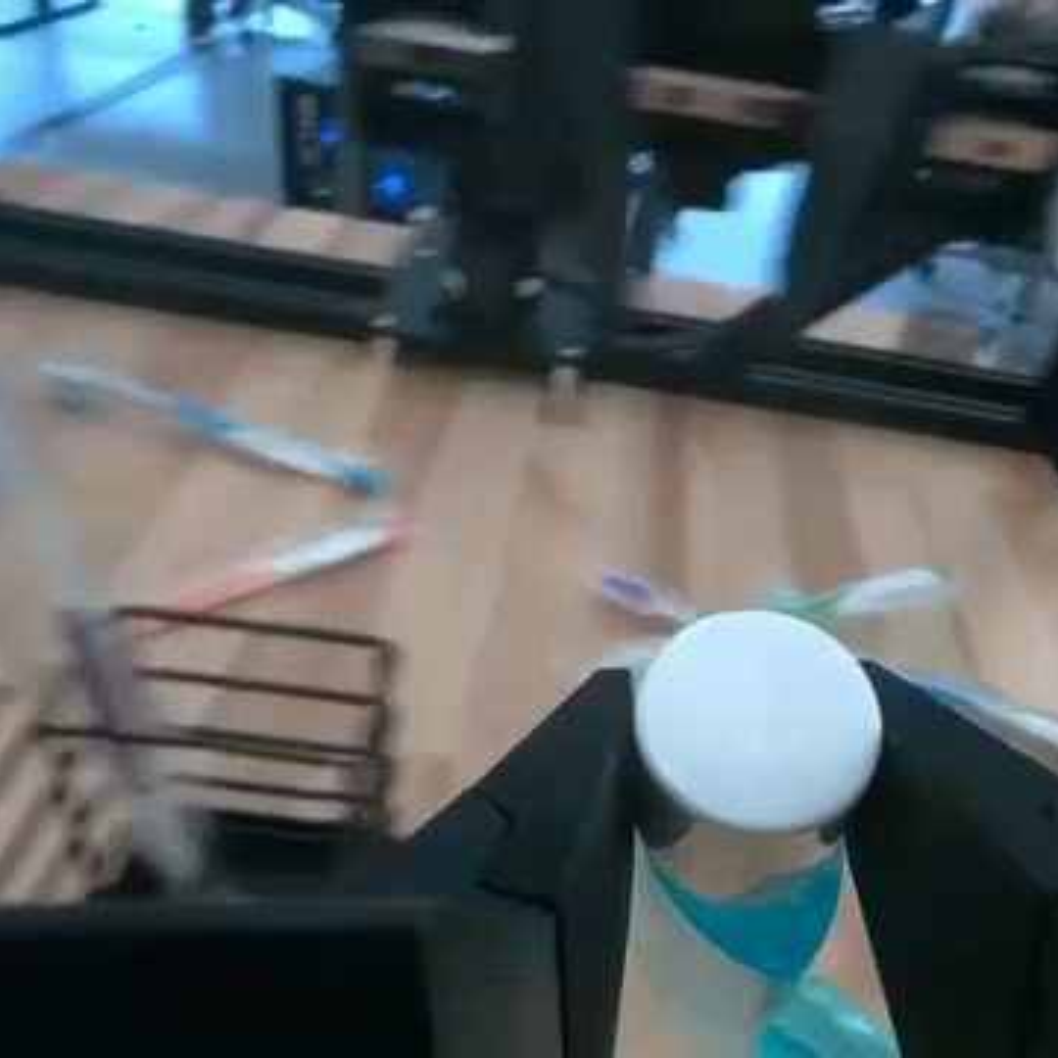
**For someone standing in front of the camera and facing it, is the white cap near [756, 703] to their right or left?
1: right
2: left**
2

**If you cut the picture in two and binned the half without the white cap near [756, 703], which half, left or right, did you bin?
1: left
2: right**
1

